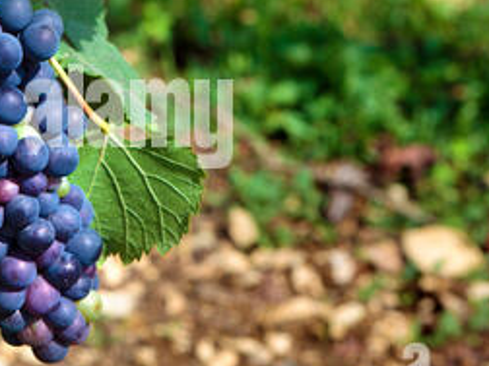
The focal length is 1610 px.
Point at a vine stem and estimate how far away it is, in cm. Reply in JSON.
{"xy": [80, 97], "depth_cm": 52.2}
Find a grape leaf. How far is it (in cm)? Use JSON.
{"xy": [84, 24], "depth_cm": 55.4}
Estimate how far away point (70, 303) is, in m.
0.517
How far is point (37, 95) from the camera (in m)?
0.502
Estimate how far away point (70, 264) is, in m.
0.508
